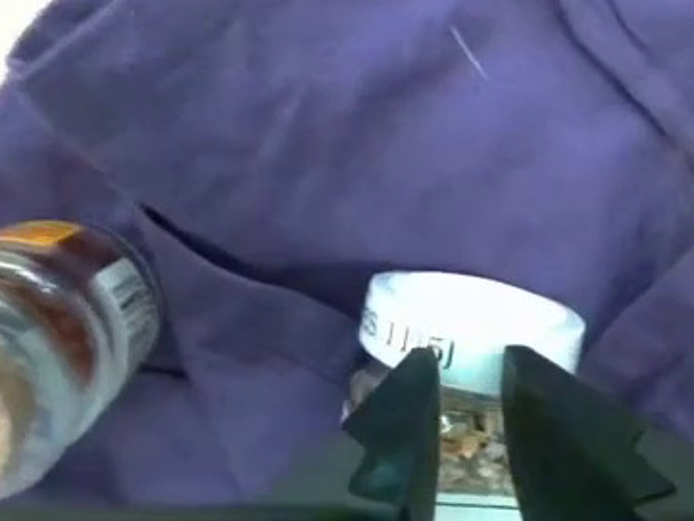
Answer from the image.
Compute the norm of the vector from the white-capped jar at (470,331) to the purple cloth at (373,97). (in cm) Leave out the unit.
5.1
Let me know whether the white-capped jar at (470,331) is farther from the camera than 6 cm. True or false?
True.
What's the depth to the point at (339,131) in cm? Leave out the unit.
12.3
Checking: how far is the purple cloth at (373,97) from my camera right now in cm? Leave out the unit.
12.4
